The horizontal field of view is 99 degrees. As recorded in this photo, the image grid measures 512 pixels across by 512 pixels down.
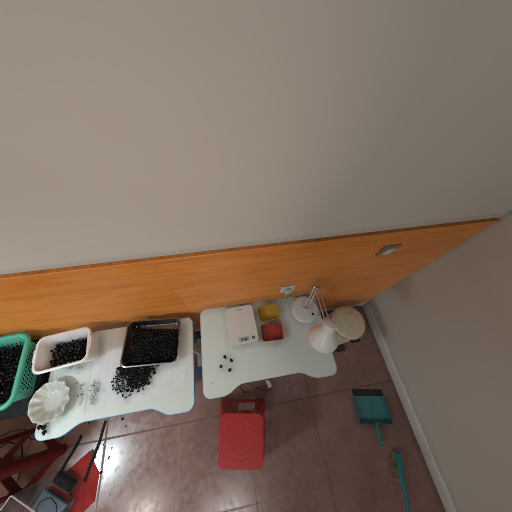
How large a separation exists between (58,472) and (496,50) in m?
2.61

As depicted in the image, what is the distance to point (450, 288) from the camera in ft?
3.97

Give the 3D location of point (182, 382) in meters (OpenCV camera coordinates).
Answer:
(-0.391, 0.672, 1.156)

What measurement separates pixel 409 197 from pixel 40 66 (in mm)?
916

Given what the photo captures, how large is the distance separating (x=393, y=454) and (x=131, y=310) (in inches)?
78.16

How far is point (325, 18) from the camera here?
0.31 meters

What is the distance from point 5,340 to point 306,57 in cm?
177.8

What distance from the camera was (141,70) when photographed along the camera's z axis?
0.33 metres

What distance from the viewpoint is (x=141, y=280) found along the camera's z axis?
2.944ft

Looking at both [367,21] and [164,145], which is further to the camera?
[164,145]

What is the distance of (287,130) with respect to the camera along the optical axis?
0.45 metres

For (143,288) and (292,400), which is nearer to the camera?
(143,288)

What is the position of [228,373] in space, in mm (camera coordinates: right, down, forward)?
(-150, 641, 1187)

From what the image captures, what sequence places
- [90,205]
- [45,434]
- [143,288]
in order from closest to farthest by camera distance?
[90,205] → [143,288] → [45,434]

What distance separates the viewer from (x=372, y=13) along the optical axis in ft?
1.04

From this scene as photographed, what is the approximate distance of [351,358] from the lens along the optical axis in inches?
71.83

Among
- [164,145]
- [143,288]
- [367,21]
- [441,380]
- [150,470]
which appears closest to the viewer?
[367,21]

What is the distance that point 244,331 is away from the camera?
1281 mm

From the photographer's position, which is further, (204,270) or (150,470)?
(150,470)

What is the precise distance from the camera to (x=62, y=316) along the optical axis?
1096 millimetres

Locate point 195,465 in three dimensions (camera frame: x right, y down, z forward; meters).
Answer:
(-0.405, 1.404, 1.458)

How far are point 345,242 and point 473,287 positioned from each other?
780 millimetres

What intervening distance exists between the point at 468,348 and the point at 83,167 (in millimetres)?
1775
